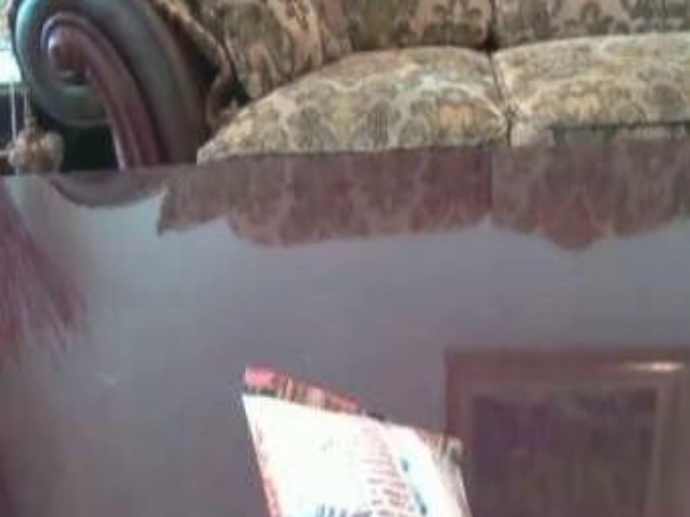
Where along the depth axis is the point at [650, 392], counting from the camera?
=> That's 0.348m.
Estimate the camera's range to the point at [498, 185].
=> About 0.635m.
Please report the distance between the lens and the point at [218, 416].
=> It's 0.356m away.
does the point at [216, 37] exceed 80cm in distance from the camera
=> yes
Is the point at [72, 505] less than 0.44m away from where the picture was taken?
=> yes
